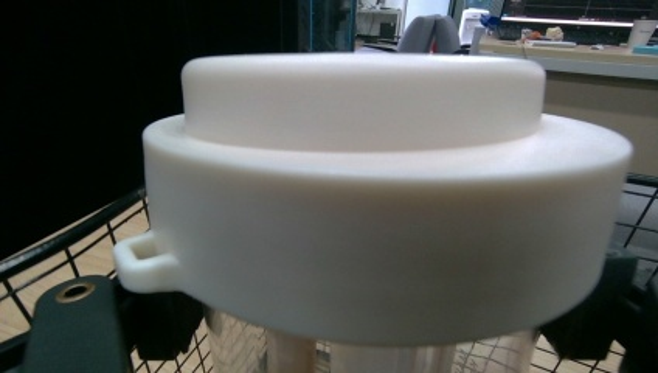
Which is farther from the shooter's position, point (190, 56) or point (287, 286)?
point (190, 56)

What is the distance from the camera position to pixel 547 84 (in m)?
1.177

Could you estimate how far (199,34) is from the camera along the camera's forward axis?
3.859 feet

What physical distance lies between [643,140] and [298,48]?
123.1cm

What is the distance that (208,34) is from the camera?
1178 millimetres

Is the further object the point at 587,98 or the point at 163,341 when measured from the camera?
the point at 587,98

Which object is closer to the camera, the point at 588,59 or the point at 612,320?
the point at 612,320

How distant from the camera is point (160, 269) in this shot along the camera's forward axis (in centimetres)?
6.2

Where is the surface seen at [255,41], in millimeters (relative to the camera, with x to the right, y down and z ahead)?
(-245, -486, 1129)

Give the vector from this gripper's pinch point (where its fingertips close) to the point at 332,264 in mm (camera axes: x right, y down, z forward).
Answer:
(-8, 5, -63)

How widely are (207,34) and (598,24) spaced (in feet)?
4.970

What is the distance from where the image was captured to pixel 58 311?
0.062 m

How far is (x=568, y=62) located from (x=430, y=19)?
2281mm

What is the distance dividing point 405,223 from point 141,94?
4.332 feet

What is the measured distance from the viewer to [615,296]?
0.073 m

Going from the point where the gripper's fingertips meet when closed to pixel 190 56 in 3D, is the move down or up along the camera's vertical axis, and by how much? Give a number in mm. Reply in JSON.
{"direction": "up", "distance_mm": 467}

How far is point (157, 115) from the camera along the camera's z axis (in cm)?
122.7

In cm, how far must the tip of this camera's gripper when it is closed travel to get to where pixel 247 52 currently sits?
117.8

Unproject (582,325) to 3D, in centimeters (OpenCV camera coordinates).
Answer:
(5.7, 3.1, 7.5)

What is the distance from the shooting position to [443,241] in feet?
0.157

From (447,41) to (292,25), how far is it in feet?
8.250

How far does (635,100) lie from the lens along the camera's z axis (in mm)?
1109

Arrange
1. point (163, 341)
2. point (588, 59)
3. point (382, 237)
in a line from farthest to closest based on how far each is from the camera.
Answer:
point (588, 59) > point (163, 341) > point (382, 237)

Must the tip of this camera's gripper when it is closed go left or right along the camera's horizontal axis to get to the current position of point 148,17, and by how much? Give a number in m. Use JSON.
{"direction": "left", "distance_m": 0.601}

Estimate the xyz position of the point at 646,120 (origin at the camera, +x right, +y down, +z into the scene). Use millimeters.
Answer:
(1061, -219, 1119)

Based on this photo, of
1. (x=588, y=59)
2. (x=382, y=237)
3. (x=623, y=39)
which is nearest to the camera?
(x=382, y=237)
